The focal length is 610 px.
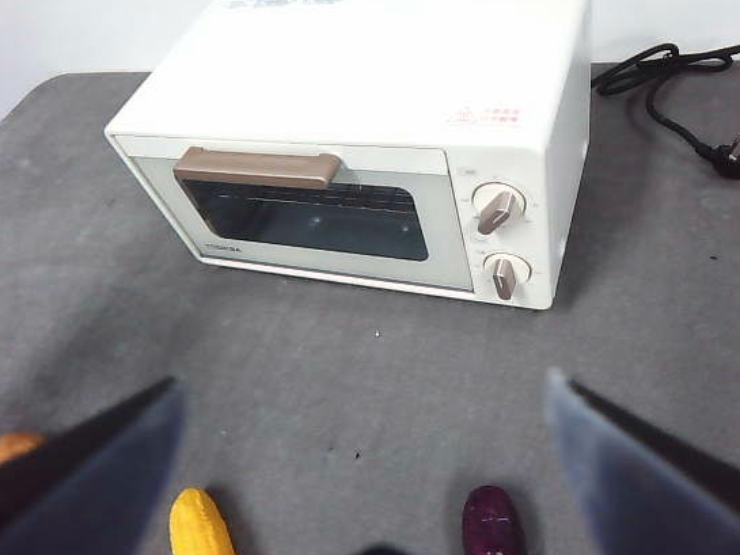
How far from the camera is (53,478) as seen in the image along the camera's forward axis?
0.085 m

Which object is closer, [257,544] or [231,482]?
[257,544]

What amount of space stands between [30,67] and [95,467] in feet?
3.747

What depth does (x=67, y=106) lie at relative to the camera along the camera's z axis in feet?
3.158

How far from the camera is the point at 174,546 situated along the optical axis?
1.465 feet

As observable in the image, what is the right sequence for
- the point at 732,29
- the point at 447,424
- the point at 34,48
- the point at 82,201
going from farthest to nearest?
the point at 34,48 → the point at 82,201 → the point at 732,29 → the point at 447,424

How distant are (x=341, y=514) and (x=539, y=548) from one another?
14.5cm

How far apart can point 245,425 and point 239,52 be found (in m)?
0.324

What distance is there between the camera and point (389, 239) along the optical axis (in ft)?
1.711

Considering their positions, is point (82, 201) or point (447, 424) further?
point (82, 201)

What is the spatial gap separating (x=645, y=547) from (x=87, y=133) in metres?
0.955

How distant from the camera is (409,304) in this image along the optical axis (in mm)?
573

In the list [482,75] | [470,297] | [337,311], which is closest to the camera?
[482,75]

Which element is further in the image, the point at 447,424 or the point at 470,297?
the point at 470,297

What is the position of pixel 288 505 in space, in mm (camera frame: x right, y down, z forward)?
(-64, 179, 482)

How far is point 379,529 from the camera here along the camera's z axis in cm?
45.5

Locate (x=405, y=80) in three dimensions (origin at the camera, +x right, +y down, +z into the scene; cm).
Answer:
(2.6, -14.3, 44.4)

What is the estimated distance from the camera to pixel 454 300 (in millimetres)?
562

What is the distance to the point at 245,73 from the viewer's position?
505 millimetres

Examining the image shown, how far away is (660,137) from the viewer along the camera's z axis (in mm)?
625

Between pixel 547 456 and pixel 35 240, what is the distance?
655 millimetres

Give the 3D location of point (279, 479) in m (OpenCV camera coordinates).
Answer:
(-0.073, 0.164, 0.498)

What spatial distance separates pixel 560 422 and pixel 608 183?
52.7 cm
